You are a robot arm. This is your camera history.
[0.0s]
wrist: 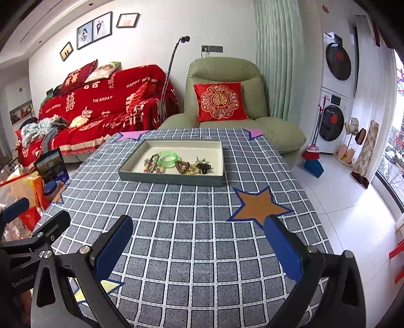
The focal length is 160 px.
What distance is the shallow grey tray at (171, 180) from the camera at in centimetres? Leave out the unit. 39.1
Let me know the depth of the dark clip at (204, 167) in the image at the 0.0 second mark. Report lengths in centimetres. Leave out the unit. 43.3
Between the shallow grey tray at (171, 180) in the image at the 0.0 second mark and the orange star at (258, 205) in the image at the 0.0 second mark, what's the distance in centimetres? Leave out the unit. 22.1
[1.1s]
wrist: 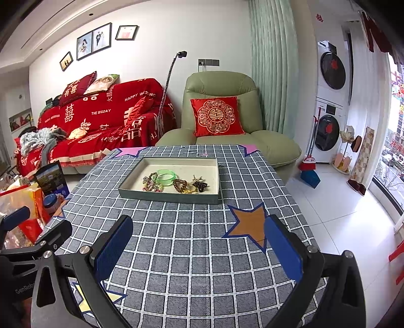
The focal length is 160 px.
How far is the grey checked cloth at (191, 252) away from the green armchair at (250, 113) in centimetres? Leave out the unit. 134.4
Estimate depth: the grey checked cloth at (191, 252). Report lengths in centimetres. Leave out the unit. 28.5
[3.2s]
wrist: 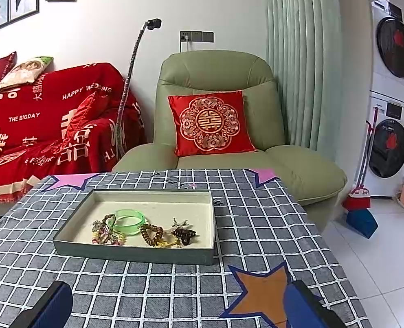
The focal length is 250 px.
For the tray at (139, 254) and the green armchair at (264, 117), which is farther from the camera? green armchair
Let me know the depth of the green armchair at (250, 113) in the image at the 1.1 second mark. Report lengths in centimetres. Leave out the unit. 131.2
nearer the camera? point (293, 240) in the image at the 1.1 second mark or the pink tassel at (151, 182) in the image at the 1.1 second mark point (293, 240) in the image at the 1.1 second mark
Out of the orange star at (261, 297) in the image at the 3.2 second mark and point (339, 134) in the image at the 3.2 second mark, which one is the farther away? point (339, 134) in the image at the 3.2 second mark
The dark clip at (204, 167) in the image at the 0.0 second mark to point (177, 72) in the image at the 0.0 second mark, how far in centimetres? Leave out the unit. 168.4
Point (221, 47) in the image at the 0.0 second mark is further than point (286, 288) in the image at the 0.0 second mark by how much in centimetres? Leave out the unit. 123.4
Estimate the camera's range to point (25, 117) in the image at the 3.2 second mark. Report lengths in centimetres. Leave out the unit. 156.1
